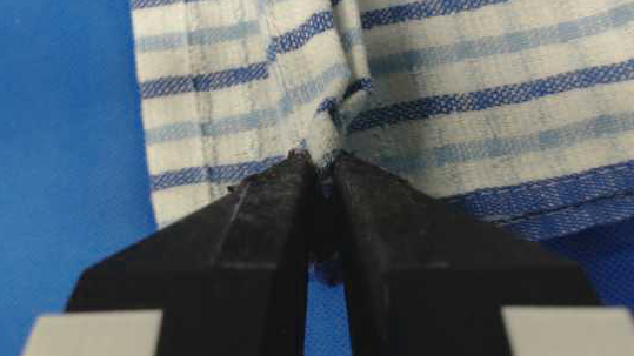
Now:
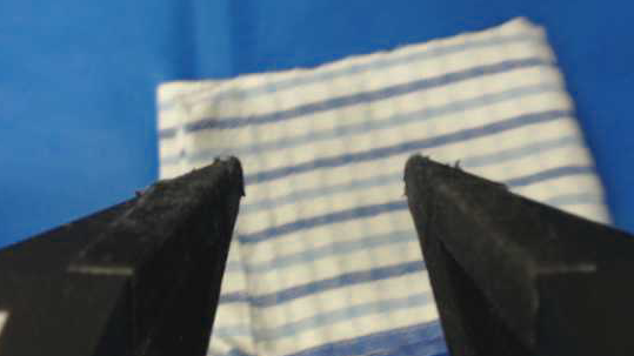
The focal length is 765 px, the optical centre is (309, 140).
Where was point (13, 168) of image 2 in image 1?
out of view
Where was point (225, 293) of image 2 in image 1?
[245, 158]
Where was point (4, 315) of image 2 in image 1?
on the gripper
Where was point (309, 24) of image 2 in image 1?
out of view
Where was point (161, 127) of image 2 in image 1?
out of view
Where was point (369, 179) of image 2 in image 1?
out of view
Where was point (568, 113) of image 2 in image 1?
out of view
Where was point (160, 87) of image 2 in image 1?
out of view
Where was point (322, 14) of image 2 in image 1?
out of view
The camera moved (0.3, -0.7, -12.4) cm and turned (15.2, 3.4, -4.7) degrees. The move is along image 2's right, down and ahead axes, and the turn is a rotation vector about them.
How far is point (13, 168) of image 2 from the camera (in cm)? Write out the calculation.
In image 1: out of view, so can't triangulate
Depth by eye ≈ 36.8 cm
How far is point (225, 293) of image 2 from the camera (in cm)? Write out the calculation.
In image 1: (245, 158)
Lens distortion: small
Without the rotation = (245, 158) rotated by (-15.2, -3.4, 4.7) degrees = (185, 360)
Shift in y = 360 - 293 = 67 px
Pixels from centre = 360 - 140 = 220 px
Depth = (focal length · move down - pixels from centre · move ahead) / shift = (765 · (-0.7) - 220 · (-12.4)) / 67 = (-535.5 - (-2728)) / 67 = 2192.5 / 67 = 32.7 cm
